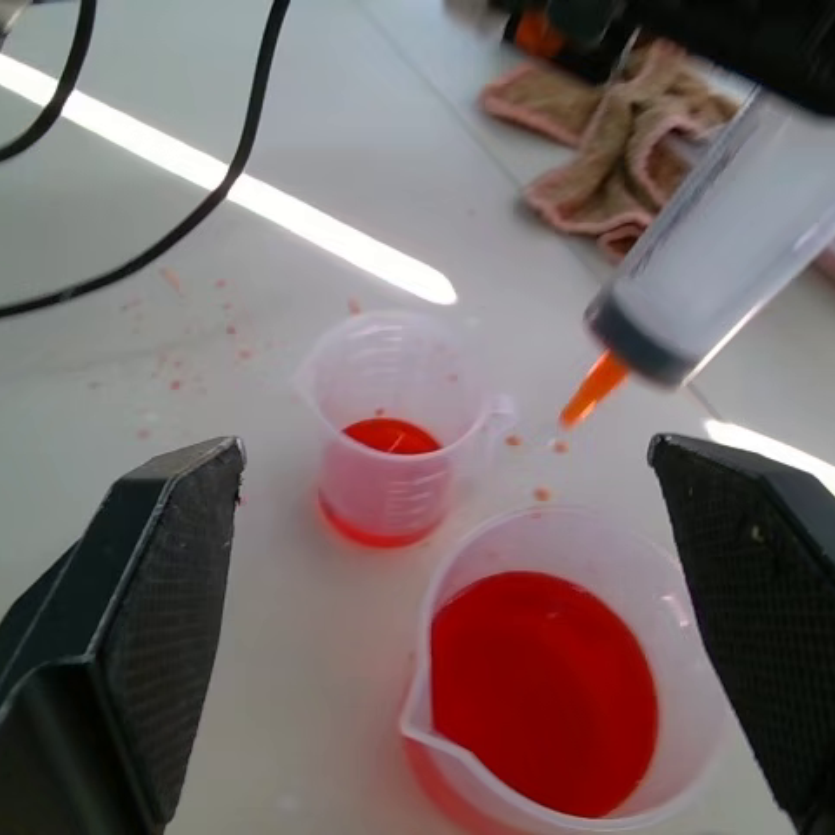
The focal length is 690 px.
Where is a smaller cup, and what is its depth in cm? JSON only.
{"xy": [388, 366], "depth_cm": 31.0}
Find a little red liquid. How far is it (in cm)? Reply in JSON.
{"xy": [543, 679], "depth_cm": 25.1}
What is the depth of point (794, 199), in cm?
16.3
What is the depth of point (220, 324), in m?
0.391
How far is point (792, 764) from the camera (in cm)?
6.8
